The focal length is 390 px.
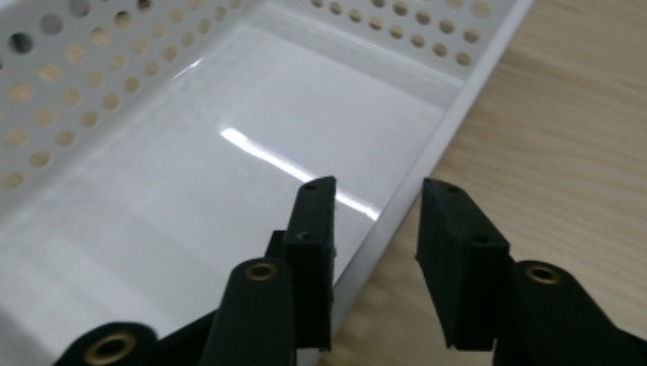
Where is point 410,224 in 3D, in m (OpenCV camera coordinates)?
(0.041, 0.019, 0.181)

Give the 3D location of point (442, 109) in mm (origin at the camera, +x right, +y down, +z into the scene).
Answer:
(66, -40, 211)

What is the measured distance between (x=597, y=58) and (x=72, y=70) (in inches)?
11.45

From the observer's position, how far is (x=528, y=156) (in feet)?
0.645

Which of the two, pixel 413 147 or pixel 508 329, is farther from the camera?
pixel 413 147

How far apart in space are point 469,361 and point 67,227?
0.624 ft

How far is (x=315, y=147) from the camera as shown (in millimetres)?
205

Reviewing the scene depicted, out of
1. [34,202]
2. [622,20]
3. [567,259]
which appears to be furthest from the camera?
[622,20]

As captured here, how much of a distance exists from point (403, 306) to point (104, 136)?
0.173 meters

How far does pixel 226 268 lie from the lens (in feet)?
0.576

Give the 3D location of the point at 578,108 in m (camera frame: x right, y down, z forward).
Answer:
(0.144, -0.042, 0.212)

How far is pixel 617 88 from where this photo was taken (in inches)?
8.59

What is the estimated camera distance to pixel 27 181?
0.190 metres

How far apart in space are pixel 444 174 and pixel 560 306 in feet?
0.451

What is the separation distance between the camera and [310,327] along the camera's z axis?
0.259ft

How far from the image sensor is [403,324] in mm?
159

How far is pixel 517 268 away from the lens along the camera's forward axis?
0.070m

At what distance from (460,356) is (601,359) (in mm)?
112

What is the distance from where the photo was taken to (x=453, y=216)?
0.269 feet

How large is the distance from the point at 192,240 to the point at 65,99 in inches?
3.54

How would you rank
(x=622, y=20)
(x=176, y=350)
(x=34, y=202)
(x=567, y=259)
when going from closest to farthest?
(x=176, y=350)
(x=567, y=259)
(x=34, y=202)
(x=622, y=20)

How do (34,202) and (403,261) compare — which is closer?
(403,261)

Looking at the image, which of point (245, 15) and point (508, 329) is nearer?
point (508, 329)
